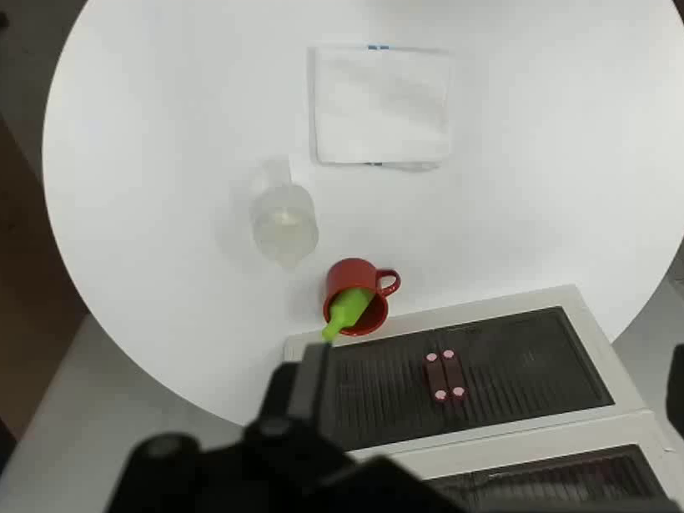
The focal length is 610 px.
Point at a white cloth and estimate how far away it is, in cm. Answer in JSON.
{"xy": [379, 86], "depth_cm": 78.2}
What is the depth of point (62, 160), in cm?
80.7
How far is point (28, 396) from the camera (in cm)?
133.9
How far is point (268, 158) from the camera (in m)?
0.823
